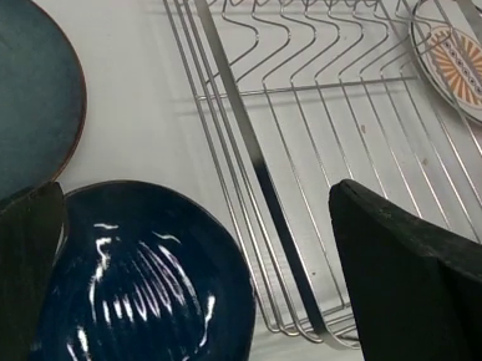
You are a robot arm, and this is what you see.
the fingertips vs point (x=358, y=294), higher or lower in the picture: Higher.
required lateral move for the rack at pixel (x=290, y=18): Right.
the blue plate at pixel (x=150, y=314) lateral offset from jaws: Left by 0.04 m.
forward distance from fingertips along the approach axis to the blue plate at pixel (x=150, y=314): 0.03 m.
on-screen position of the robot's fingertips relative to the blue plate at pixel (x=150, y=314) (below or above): Above.
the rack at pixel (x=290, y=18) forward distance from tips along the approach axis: 0.35 m.
